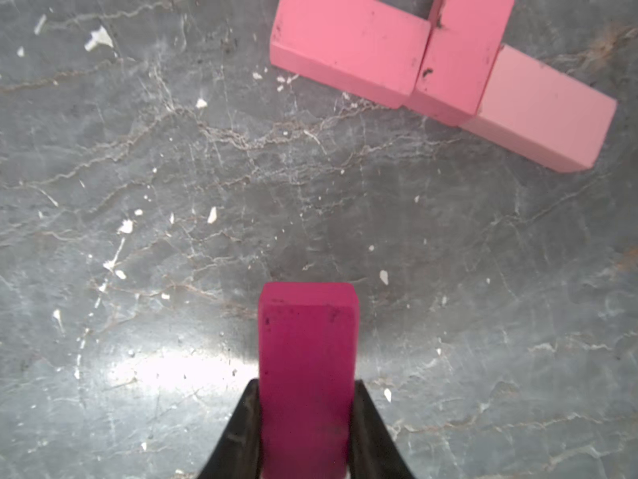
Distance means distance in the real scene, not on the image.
Q1. How far is the spot at column 536, row 229 away from the spot at column 591, row 93? Reply in plain English.
A1. Straight line: 58 mm.

Q2. What's the distance between the spot at column 483, row 453 and the spot at column 625, row 85? Reply in plain English.
A2. approx 189 mm

Q3. I'm wondering how far the spot at column 284, row 102 is from the spot at column 204, row 147. Reply in plain English.
A3. About 40 mm.

Q4. Find out if the spot at column 591, row 93 is farther than 60 mm from the camera
Answer yes or no.
A4. yes

Q5. Let me know the depth of the spot at column 173, row 339. Reply in plain English.
A5. 120 mm.

Q6. what depth is the spot at column 483, row 453 at
Reply in plain English.
A6. Roughly 147 mm from the viewpoint.

Q7. For this image, determine the depth of the spot at column 204, row 147. Reply in plain English.
A7. I'd estimate 116 mm.

Q8. Work out how far the spot at column 625, row 85 is from the camera's viewpoint. Reply in plain English.
A8. Somewhere near 140 mm.

